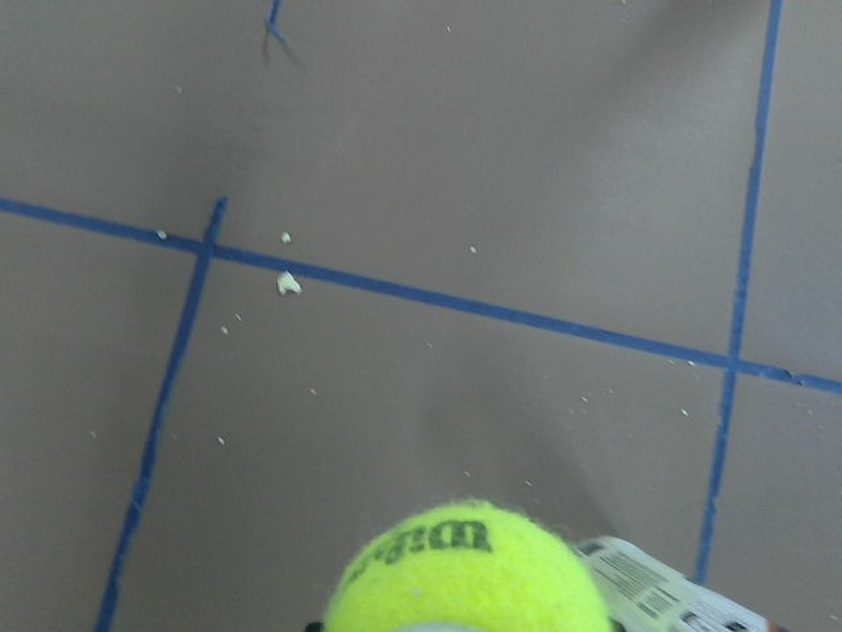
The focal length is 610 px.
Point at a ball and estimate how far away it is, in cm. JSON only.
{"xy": [471, 565], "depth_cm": 13.3}
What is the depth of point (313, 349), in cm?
43.4
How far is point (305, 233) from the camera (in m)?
0.44
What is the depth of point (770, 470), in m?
0.47
